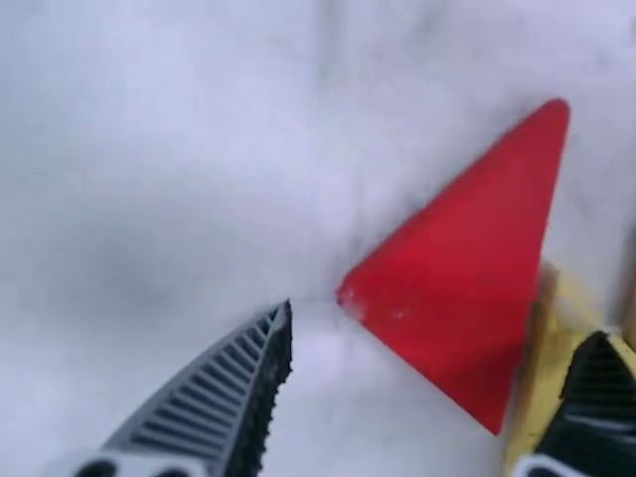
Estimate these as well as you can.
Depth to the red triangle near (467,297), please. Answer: 0.114 meters
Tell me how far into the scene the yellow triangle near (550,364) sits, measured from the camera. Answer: 0.126 meters
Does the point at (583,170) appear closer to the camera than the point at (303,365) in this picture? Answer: Yes
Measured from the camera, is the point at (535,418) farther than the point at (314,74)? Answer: Yes
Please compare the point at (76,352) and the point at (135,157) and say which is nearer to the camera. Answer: The point at (135,157)
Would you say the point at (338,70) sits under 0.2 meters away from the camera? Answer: Yes
